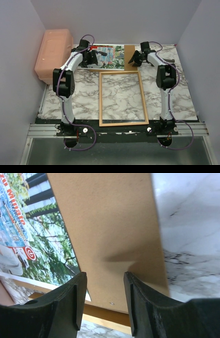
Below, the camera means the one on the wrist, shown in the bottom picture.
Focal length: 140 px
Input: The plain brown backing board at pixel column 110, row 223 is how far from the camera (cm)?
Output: about 13.5 cm
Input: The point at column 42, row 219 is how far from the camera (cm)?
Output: about 19.0 cm
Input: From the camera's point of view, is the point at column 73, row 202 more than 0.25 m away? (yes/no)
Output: no
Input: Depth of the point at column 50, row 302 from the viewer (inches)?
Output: about 2.8 in
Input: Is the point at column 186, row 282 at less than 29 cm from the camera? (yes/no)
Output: yes
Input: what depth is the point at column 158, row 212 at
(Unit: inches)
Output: about 4.3 in
